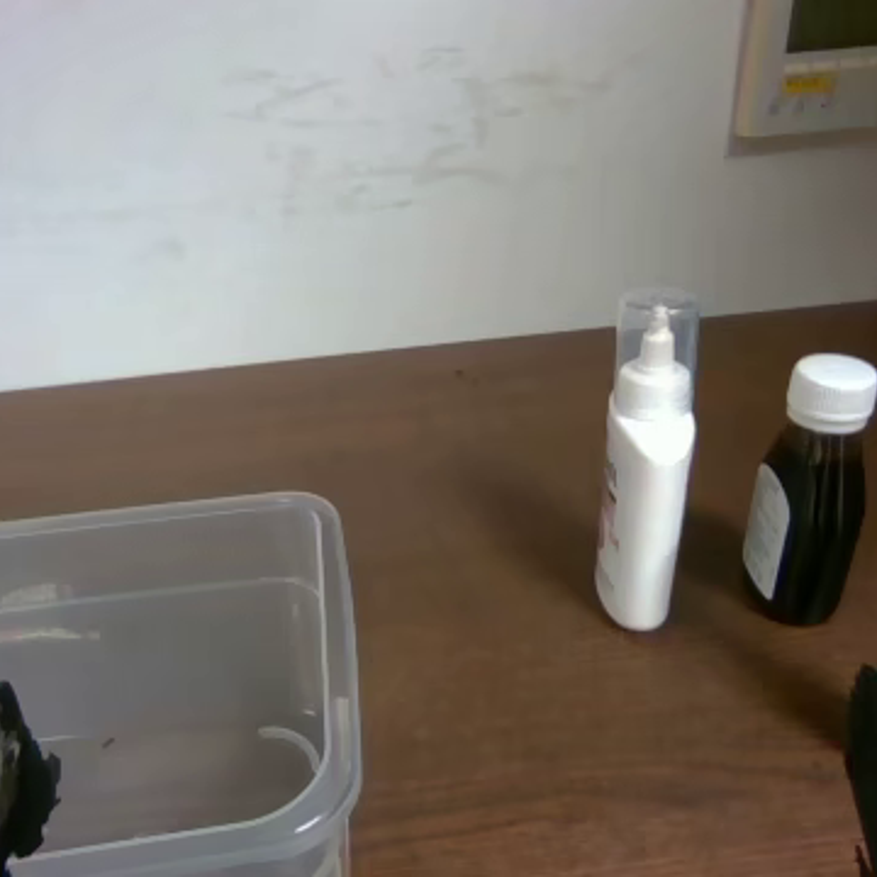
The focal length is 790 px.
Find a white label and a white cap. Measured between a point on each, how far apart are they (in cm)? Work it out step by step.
White label: at (771, 510), depth: about 32.4 cm
White cap: at (831, 398), depth: about 29.3 cm
Offset across the image: about 4.5 cm
Depth offset = 32.4 - 29.3 = 3.1 cm
Total distance = sqrt(offset across the image^2 + depth offset^2) = sqrt(4.5^2 + 3.1^2) = 5.5 cm
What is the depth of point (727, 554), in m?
0.380
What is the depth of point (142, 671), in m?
0.297
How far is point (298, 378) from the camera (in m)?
0.589
